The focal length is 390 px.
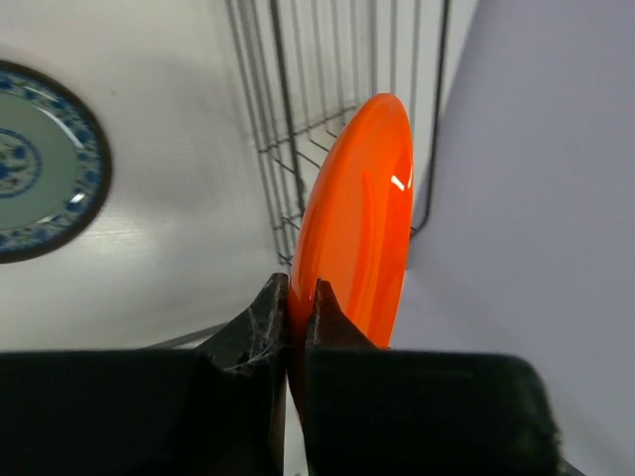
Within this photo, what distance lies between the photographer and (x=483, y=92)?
729 mm

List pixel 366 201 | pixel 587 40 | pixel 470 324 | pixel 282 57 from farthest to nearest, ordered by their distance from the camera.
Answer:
pixel 470 324 → pixel 587 40 → pixel 282 57 → pixel 366 201

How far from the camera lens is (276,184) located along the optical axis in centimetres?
50.1

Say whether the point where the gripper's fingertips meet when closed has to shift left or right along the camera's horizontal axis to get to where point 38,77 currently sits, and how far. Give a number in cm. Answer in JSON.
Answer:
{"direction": "left", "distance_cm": 20.0}

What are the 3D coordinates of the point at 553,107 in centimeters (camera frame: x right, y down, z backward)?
(40.2, -22.9, -65.8)

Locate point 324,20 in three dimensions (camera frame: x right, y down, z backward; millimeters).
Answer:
(9, -260, -455)

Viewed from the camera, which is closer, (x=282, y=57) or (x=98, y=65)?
(x=98, y=65)

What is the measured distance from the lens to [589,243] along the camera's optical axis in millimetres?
649

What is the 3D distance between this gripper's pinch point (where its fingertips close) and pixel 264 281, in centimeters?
41.7

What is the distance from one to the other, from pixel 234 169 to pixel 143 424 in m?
0.434

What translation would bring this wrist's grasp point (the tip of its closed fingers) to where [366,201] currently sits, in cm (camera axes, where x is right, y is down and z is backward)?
(3.2, -3.8, -5.6)

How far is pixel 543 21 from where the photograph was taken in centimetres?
65.0

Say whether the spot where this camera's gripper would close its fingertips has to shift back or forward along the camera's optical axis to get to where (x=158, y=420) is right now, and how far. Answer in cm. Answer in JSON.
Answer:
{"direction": "back", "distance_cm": 11.7}

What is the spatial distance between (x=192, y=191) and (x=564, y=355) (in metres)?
0.695

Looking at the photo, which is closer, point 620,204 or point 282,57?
point 282,57

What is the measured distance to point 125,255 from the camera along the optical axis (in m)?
0.391

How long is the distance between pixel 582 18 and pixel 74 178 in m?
0.753

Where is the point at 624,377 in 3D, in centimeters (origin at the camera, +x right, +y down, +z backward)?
(51.1, 22.6, -64.2)

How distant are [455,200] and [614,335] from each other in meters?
0.356

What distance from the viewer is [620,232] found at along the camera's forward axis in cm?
61.9

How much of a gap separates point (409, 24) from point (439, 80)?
13.6 centimetres

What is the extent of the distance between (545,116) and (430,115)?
19.3 centimetres

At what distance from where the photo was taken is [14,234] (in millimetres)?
310

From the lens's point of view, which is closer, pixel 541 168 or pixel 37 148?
pixel 37 148

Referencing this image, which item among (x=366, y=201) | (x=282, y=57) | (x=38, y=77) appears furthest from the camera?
(x=282, y=57)

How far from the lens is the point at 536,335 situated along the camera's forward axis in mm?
727

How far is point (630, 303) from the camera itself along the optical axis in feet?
2.043
